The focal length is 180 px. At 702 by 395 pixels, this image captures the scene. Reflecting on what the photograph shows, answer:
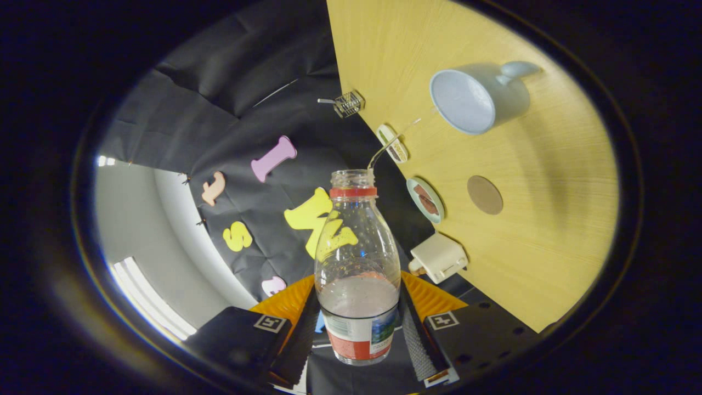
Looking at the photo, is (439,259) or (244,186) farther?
(244,186)

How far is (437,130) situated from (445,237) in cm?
49.5

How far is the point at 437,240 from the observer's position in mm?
654

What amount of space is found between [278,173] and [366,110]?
0.567 metres

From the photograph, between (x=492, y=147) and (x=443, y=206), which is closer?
(x=492, y=147)

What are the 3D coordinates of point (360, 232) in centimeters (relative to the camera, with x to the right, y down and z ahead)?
(0.1, 1.8, 9.8)

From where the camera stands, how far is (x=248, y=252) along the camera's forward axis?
96.1cm

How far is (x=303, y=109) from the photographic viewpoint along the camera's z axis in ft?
2.713

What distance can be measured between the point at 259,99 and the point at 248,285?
4.718 ft

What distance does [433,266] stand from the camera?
550mm

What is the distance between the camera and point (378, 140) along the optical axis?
81.0 cm

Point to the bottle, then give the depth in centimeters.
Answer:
(357, 274), 9.3 centimeters

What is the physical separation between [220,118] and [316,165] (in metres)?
0.785

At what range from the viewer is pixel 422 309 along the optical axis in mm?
80

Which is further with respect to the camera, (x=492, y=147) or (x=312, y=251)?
(x=312, y=251)

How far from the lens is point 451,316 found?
0.063 m

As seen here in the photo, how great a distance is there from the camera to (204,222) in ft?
3.266

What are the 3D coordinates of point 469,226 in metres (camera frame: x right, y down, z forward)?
(0.321, 0.072, 0.444)
